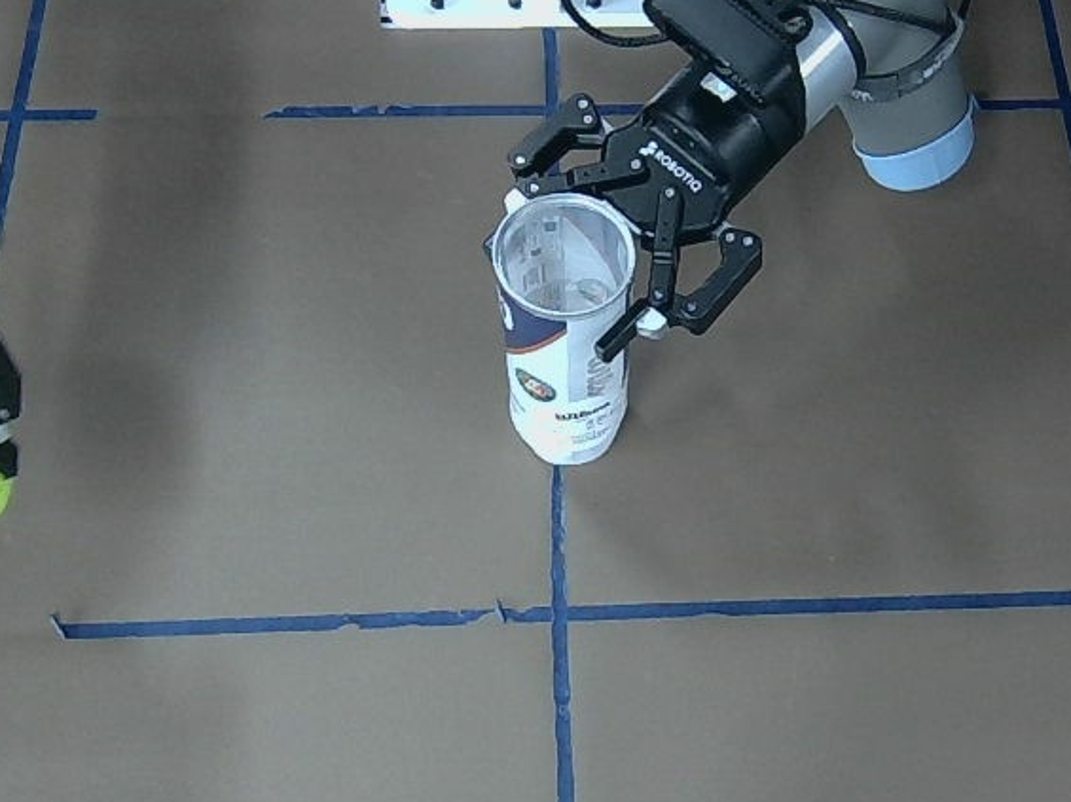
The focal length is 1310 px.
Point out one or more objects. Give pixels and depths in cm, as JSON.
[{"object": "clear tennis ball can", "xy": [563, 264], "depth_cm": 77.2}]
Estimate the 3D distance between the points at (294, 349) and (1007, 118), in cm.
56.6
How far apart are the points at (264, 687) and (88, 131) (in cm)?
45.1
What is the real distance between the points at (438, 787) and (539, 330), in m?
0.286
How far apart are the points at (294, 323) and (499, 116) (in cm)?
22.5
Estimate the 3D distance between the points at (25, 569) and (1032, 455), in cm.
66.5
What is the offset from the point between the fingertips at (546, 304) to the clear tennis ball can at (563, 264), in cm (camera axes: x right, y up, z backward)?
0.6, 3.0, -5.4
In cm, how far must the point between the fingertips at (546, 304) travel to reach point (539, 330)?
1.9
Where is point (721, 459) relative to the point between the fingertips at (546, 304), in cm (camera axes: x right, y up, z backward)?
10.5, -8.6, -16.2
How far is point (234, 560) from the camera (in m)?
0.842
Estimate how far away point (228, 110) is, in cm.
98.3
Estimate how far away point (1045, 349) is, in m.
0.927
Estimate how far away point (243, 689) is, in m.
0.807
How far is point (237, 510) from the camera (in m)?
0.853
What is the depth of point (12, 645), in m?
0.808
